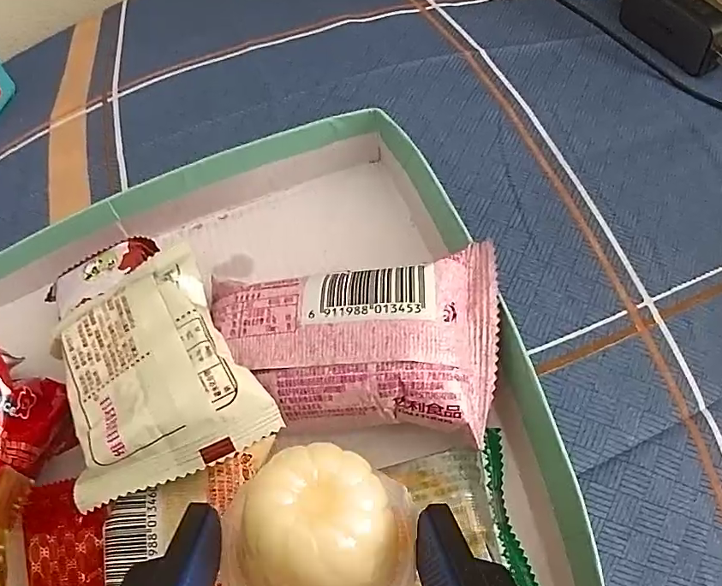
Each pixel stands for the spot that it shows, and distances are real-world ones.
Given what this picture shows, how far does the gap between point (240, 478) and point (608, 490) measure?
124 millimetres

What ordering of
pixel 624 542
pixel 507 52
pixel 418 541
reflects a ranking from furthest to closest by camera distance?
1. pixel 507 52
2. pixel 624 542
3. pixel 418 541

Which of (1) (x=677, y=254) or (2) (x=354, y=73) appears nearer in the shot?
(1) (x=677, y=254)

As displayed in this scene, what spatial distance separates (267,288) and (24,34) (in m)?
0.41

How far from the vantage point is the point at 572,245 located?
207 mm

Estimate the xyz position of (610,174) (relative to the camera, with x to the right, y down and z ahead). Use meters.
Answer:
(0.116, -0.058, 0.224)

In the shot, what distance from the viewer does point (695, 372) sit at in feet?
0.58

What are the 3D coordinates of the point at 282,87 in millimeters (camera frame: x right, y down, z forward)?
(-39, -111, 265)

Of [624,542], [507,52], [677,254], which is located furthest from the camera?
[507,52]

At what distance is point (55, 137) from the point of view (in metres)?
0.27

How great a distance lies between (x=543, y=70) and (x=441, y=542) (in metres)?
0.26

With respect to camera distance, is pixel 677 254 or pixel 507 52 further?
pixel 507 52

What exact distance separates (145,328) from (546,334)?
140mm

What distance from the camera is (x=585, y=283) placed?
0.20 m

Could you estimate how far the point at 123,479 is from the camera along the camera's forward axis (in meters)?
0.13

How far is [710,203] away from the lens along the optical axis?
214 mm

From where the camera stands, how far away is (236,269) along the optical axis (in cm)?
21.3

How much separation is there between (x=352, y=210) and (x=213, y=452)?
0.401ft

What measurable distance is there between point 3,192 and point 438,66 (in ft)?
0.84

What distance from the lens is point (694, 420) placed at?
0.17m

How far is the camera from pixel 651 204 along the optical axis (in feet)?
0.70

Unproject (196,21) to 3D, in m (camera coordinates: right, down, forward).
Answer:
(-0.106, -0.191, 0.316)

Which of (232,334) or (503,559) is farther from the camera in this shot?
(232,334)
